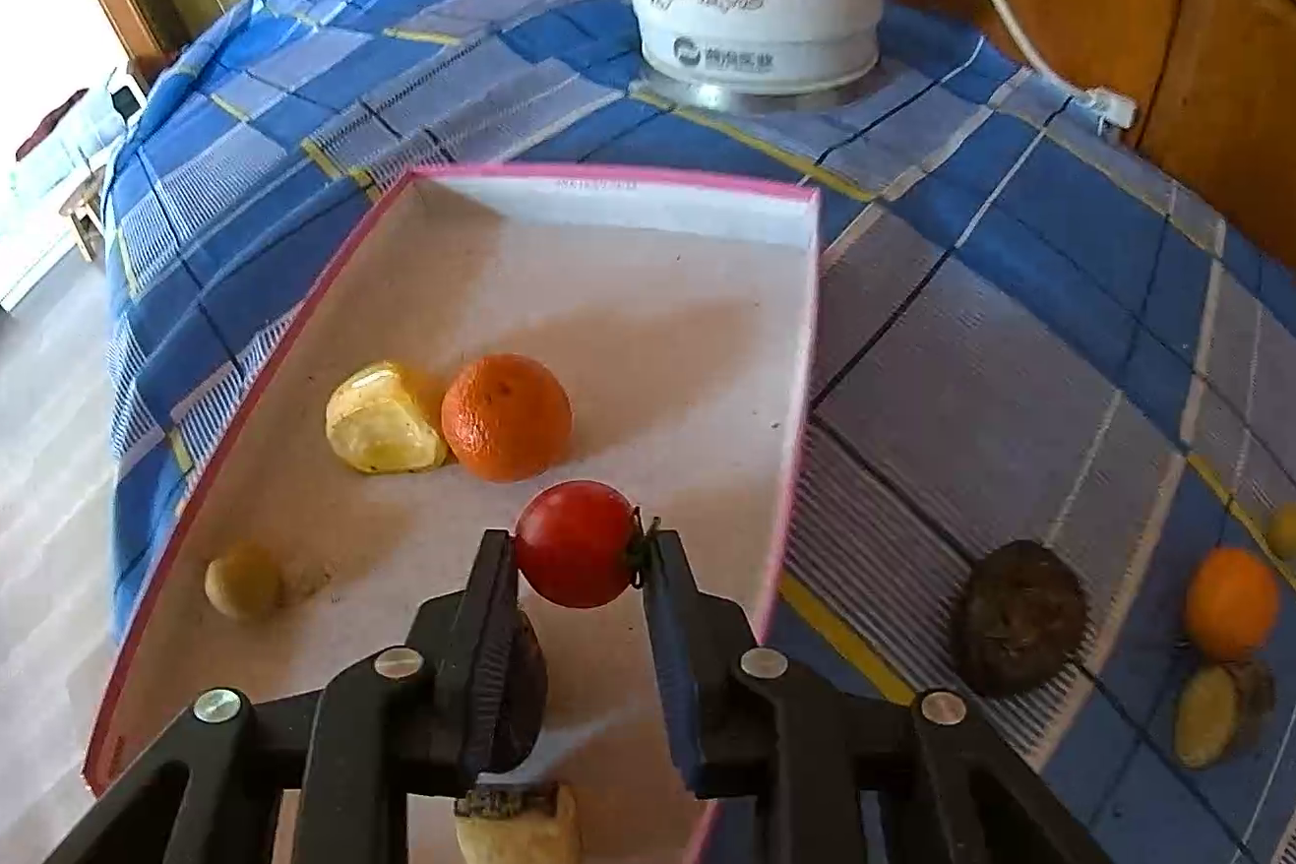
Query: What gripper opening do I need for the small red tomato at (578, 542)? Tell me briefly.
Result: 23mm or so.
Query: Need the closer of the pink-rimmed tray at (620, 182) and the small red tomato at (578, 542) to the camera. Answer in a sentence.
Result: I'd say the small red tomato.
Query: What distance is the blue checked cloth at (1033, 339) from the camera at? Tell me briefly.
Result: Depth: 188mm.
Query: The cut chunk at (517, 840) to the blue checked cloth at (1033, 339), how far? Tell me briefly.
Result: Best guess: 241mm.
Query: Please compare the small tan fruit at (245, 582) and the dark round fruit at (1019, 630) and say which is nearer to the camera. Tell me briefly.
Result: The dark round fruit, by the look of it.
